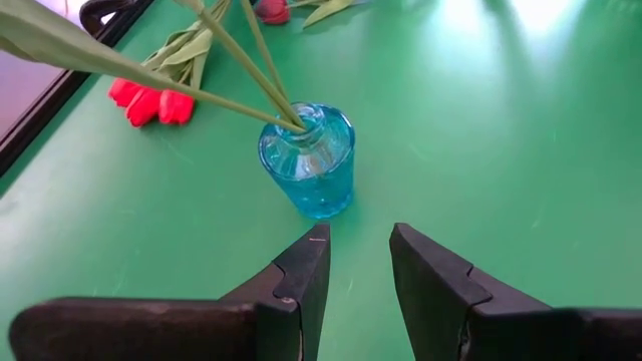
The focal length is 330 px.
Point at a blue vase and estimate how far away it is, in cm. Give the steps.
Location: (306, 158)
Edge pixels: (280, 187), (352, 128)
Size in the image = √((352 − 280)² + (187 − 128)²) = 93 px
Real size ≈ 6.7 cm
Distance from the camera = focal length × real size ÷ size in the image = 330 × 6.7 ÷ 93 = 23.8 cm
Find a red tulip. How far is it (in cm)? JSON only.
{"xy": [177, 103], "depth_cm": 36.6}
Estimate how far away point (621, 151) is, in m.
0.277
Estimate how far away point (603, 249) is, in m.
0.240
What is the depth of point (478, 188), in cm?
28.0
